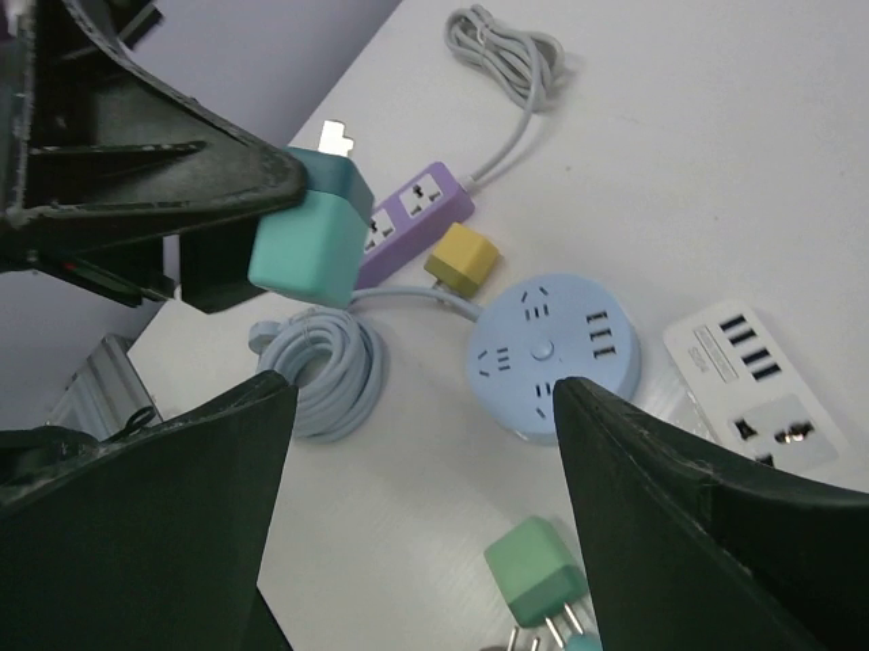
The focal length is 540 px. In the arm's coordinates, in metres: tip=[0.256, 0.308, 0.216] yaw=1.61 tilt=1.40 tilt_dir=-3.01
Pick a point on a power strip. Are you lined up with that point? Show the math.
Power strip: pixel (765, 414)
Going straight down, the gripper lands at: (598, 503)
Offset right in the picture ≈ 0.093 m
Offset up in the picture ≈ 0.028 m
Picture right, in the arm's axes = (cos(yaw), sin(yaw)) = (cos(1.61), sin(1.61)) = (-0.039, 0.999)
Picture up, in the arm's axes = (-sin(yaw), cos(yaw)) = (-0.999, -0.039)
Move = offset right × picture right + offset up × picture up = 0.093 × (-0.039, 0.999) + 0.028 × (-0.999, -0.039) = (-0.032, 0.092) m
New position = tip + move = (0.256, 0.308) + (-0.032, 0.092) = (0.224, 0.400) m
Distance to move = √((-0.032)² + 0.092²) = 0.097 m
Lined up (within 0.02 m)? 0.097 ≥ 0.02, so no
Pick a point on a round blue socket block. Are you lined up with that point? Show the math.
Round blue socket block: pixel (557, 326)
Going straight down, the gripper lands at: (598, 503)
Offset right in the picture ≈ -0.003 m
Offset up in the picture ≈ 0.103 m
Picture right, in the arm's axes = (cos(yaw), sin(yaw)) = (cos(1.61), sin(1.61)) = (-0.039, 0.999)
Picture up, in the arm's axes = (-sin(yaw), cos(yaw)) = (-0.999, -0.039)
Move = offset right × picture right + offset up × picture up = -0.003 × (-0.039, 0.999) + 0.103 × (-0.999, -0.039) = (-0.103, -0.007) m
New position = tip + move = (0.256, 0.308) + (-0.103, -0.007) = (0.153, 0.301) m
Distance to move = √((-0.103)² + (-0.007)²) = 0.103 m
Lined up (within 0.02 m)? 0.103 ≥ 0.02, so no
